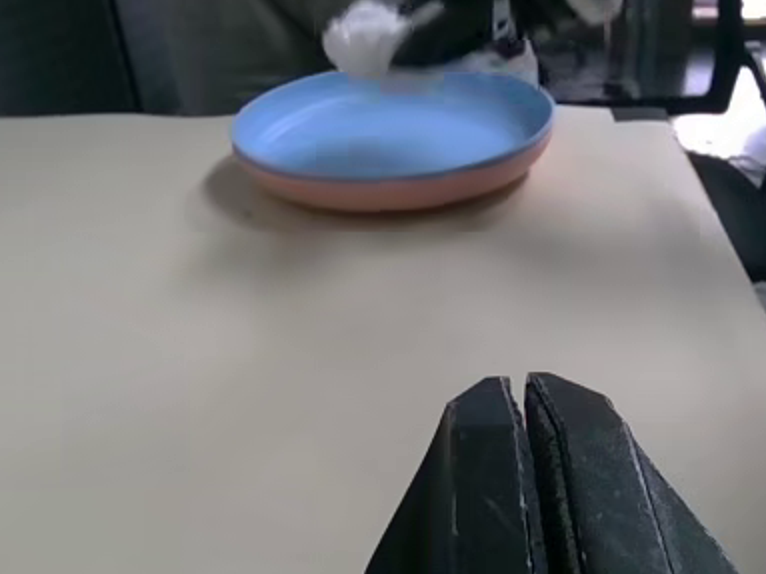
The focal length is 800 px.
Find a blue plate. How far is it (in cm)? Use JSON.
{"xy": [331, 129], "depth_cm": 50.4}
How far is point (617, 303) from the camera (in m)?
0.337
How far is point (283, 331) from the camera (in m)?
0.330
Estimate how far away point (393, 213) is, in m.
0.415
